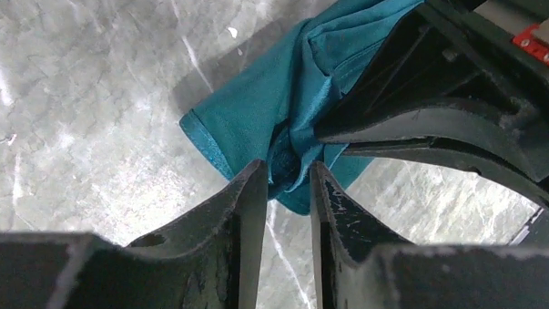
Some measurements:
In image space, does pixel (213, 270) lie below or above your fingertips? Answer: below
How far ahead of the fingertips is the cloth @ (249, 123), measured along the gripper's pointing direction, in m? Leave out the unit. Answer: 0.037
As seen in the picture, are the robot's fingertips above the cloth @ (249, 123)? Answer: no
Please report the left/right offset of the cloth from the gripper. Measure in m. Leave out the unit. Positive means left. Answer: +0.020
